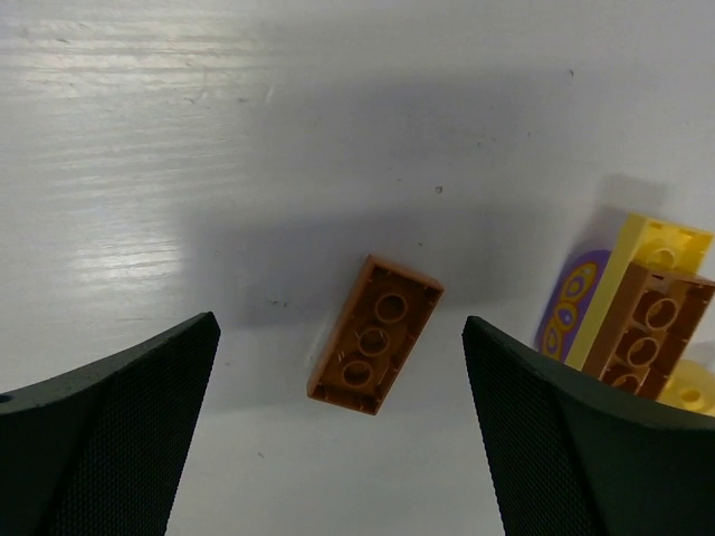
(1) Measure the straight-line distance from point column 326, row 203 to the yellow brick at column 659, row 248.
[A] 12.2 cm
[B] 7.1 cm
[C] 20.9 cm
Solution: A
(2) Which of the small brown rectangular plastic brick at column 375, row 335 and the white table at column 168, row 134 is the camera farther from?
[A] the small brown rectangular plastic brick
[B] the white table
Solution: A
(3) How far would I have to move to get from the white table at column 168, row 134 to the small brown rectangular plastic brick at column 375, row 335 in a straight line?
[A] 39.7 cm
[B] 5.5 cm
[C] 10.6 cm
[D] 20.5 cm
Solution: C
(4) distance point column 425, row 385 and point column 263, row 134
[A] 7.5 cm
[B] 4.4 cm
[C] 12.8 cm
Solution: C
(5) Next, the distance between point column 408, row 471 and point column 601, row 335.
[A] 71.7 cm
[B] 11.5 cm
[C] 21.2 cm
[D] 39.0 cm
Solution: B
